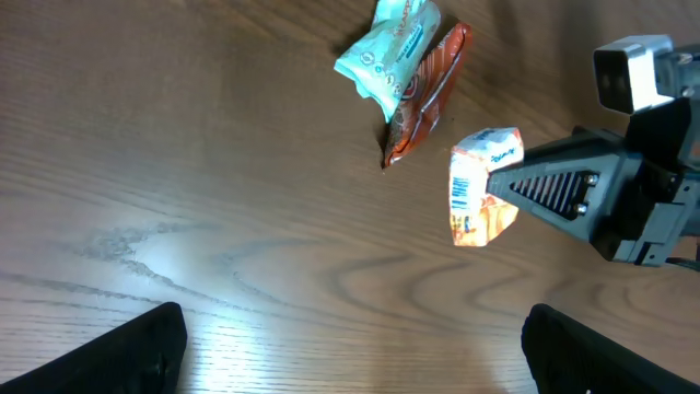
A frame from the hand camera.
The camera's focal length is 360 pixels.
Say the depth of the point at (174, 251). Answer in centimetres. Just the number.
32.7
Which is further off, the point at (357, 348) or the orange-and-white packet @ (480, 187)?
point at (357, 348)
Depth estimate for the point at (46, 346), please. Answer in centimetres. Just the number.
30.2
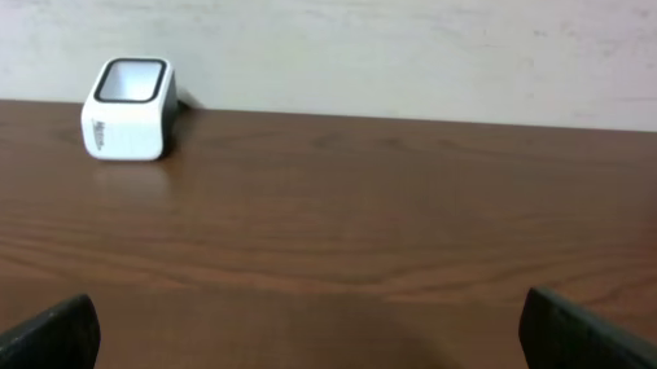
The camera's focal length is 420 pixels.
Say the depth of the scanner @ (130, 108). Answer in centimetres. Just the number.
44.5
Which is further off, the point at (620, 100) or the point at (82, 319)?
point at (620, 100)
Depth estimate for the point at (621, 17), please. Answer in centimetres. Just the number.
56.6
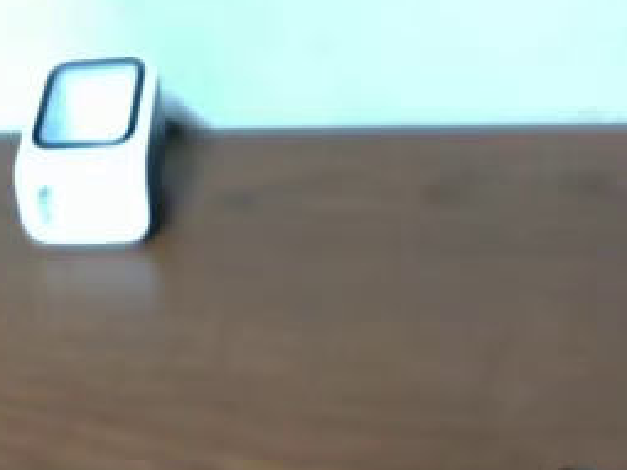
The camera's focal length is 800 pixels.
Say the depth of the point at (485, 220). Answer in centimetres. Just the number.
53.3
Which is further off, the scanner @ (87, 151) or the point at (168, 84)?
point at (168, 84)
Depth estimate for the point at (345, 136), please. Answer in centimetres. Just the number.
62.9
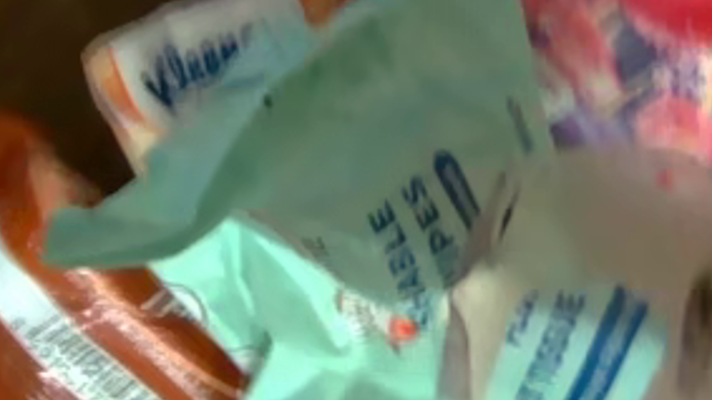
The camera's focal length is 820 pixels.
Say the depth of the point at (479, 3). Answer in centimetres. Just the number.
12.3
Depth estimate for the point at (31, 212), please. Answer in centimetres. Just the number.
16.2
